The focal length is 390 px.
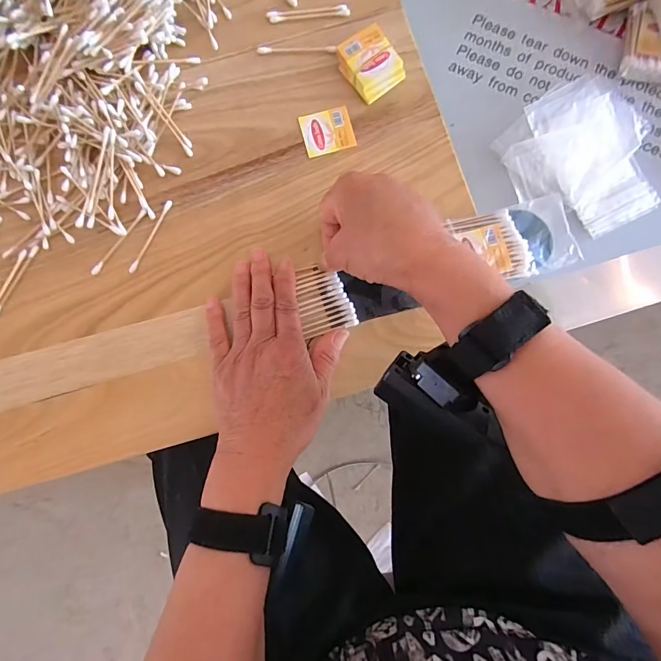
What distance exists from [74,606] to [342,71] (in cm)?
103.3

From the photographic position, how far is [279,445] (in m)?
0.264

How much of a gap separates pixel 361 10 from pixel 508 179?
203 millimetres

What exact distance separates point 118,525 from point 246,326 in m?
0.732

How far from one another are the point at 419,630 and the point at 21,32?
547 mm

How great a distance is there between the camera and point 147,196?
0.330 m

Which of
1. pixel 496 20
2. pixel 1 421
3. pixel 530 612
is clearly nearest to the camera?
pixel 530 612

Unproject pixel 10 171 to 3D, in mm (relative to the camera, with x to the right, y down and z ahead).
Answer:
(-283, -139, 323)

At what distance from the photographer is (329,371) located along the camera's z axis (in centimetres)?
30.2

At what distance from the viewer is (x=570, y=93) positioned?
1.290 ft

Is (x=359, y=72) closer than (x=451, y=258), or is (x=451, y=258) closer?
(x=451, y=258)

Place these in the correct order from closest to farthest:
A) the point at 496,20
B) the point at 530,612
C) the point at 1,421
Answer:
the point at 530,612 → the point at 1,421 → the point at 496,20

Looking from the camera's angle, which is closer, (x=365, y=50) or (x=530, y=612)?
(x=530, y=612)

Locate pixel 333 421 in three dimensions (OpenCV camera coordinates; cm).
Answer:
(0.0, 19.3, 81.9)

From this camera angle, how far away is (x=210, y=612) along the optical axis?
0.216 meters

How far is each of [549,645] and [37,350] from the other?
1.434ft

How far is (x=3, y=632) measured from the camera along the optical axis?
0.748m

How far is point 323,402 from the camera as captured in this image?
29.4 centimetres

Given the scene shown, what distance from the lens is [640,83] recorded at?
42.0 cm

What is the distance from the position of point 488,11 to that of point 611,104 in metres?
0.156

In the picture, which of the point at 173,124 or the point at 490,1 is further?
the point at 490,1

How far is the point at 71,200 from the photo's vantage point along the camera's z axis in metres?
0.326

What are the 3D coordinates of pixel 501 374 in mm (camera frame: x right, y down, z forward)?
(91, 24, 219)
